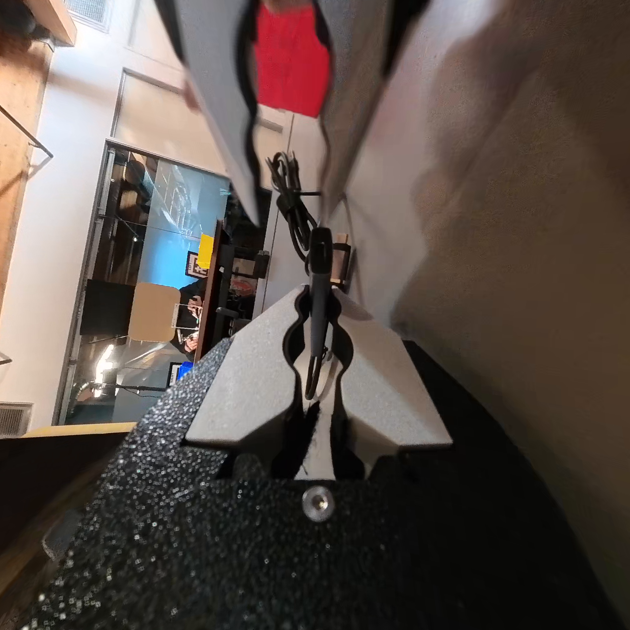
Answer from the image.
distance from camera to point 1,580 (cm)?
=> Estimated at 175.7cm.
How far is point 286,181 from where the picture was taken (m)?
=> It's about 0.153m away.
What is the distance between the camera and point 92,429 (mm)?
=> Point 92,429 sits about 470mm away.
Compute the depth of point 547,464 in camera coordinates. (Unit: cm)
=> I'd say 6.7cm.
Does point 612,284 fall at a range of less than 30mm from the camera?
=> No.
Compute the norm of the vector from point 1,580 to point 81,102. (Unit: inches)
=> Close to 182.1in.
